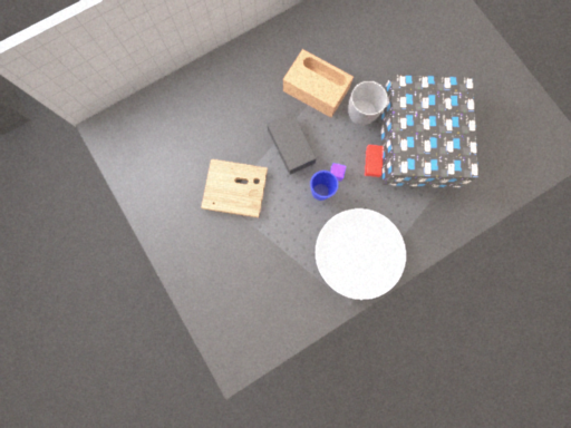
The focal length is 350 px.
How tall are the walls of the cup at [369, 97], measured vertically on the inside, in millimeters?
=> 78
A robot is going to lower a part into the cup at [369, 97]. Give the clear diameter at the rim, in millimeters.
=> 85
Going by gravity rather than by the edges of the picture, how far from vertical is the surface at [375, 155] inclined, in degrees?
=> 90
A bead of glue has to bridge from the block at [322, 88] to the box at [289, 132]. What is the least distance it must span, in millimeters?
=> 56
